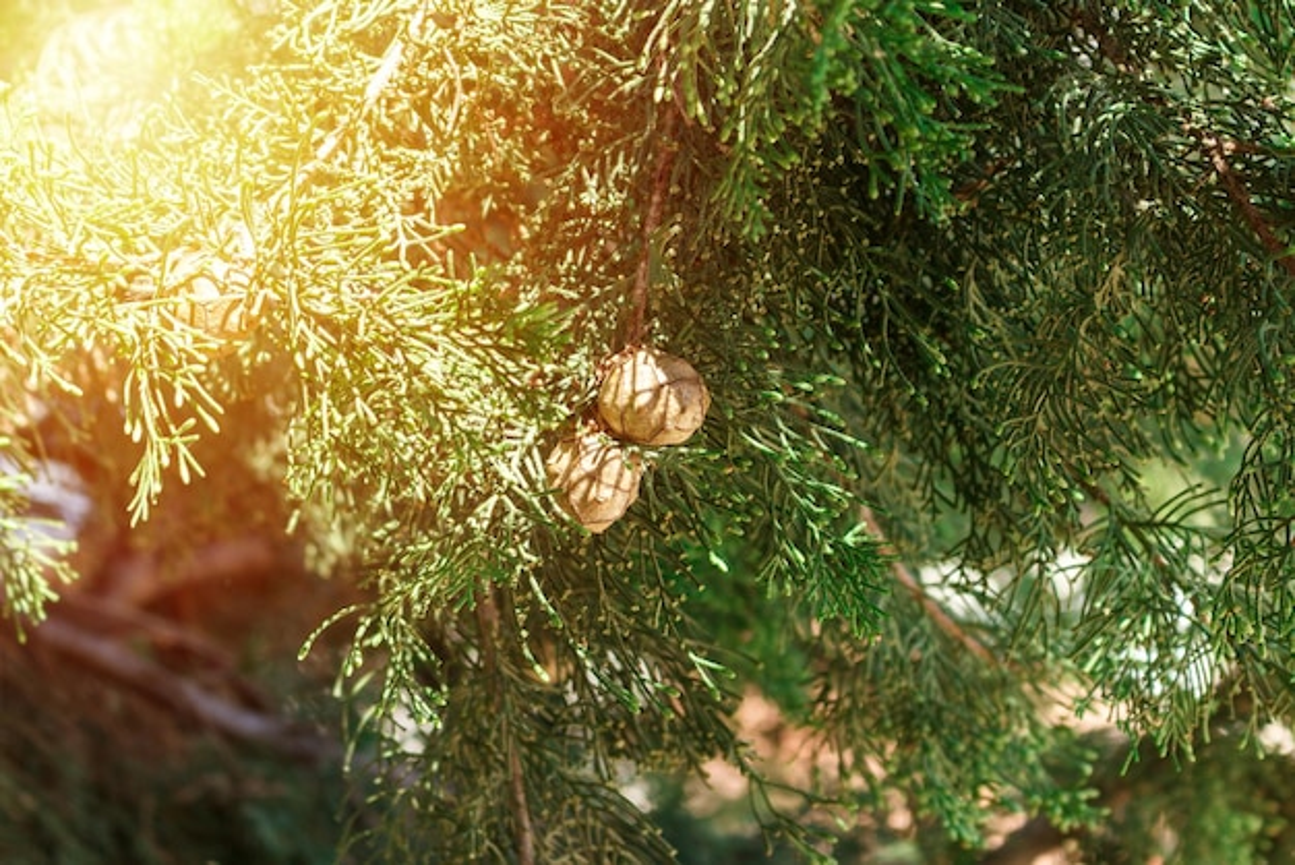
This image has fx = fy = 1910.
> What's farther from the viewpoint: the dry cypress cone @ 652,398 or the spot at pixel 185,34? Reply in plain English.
The spot at pixel 185,34, by depth.
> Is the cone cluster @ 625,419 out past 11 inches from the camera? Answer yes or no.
Yes
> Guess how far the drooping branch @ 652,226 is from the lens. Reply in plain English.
Somewhere near 20.0 inches.
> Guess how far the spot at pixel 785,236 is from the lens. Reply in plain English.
Around 20.5 inches.
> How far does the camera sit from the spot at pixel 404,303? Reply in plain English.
About 19.0 inches from the camera.
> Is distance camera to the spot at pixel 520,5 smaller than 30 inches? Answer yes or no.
Yes
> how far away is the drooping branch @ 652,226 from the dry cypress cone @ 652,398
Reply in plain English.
About 2.1 inches apart.
